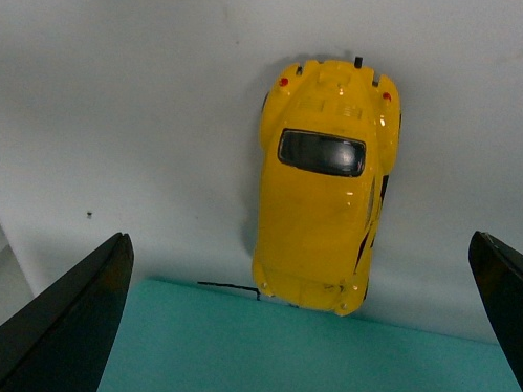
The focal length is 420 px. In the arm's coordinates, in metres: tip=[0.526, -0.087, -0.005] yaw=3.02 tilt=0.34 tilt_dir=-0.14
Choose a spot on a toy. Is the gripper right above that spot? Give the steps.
Toy: at (329, 184)
Going straight down, the gripper lands at: (321, 167)
Gap right in the image ~ 0.004 m
Gap up in the image ~ -0.006 m
Image right, in the arm's axes = (cos(yaw), sin(yaw)) = (cos(3.02), sin(3.02)) = (-0.993, 0.121)
Image up, in the arm's axes = (-sin(yaw), cos(yaw)) = (-0.121, -0.993)
Move = gap right * image right + gap up * image up = 0.004 * (-0.993, 0.121) + (-0.006) * (-0.121, -0.993) = (-0.003, 0.006) m
Goal = tip + move = (0.526, -0.087) + (-0.003, 0.006) = (0.523, -0.081) m
Distance to move = sqrt((-0.003)**2 + 0.006**2) = 0.007 m
Lined up (within 0.02 m)? 0.007 < 0.02, so yes
